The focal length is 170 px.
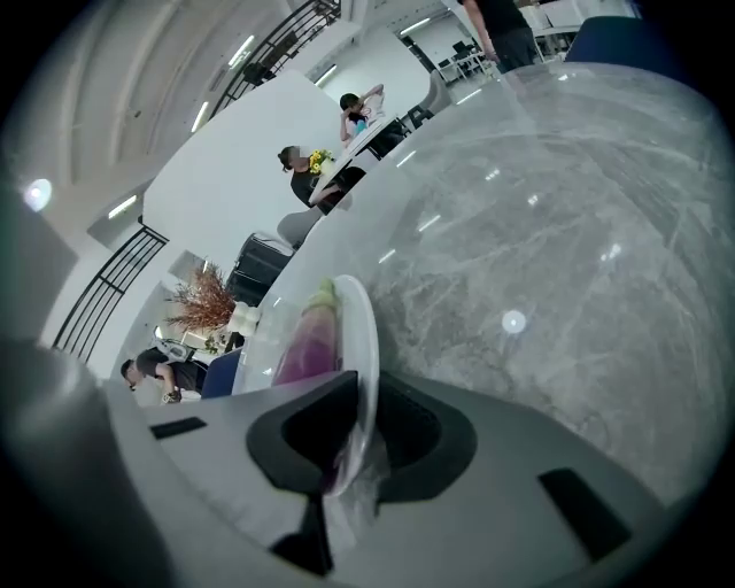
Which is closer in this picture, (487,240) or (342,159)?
(487,240)

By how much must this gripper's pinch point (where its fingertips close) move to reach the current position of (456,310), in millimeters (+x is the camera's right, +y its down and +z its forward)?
(62, -41, -7)

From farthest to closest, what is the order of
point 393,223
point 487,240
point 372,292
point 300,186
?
1. point 300,186
2. point 393,223
3. point 372,292
4. point 487,240

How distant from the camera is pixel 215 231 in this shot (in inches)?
105.20

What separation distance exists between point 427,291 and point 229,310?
0.531 m

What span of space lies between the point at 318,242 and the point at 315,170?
1149 millimetres

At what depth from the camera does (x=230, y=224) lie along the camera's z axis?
2652mm

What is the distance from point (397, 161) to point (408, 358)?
0.335 meters

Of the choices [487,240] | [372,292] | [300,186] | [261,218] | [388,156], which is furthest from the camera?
[261,218]

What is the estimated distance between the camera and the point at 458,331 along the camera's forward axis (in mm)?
93

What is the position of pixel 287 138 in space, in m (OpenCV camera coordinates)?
(-1.131, -2.181, 1.881)

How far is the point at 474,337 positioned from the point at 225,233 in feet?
13.245

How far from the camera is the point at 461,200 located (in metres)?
0.134

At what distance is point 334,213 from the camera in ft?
1.294

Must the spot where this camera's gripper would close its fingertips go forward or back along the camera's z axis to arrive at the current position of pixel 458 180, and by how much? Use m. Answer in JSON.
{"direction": "forward", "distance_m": 0.039}

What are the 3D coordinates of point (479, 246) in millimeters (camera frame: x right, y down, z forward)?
(77, -30, 105)

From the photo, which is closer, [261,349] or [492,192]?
[492,192]

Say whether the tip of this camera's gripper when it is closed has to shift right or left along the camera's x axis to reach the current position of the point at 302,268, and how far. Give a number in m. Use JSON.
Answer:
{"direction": "left", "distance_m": 0.137}

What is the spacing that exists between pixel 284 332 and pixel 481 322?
11.76 inches

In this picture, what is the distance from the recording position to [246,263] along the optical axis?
103.29 inches

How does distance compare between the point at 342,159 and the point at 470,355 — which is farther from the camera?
the point at 342,159

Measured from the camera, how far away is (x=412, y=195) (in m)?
0.191

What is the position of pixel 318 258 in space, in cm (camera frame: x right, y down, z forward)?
(-9.2, -6.1, 32.1)

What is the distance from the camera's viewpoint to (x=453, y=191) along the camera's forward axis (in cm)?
14.5

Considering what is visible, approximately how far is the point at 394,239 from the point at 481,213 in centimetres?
8.8

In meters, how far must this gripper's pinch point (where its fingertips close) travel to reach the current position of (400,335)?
0.040

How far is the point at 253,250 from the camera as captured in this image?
2581 mm
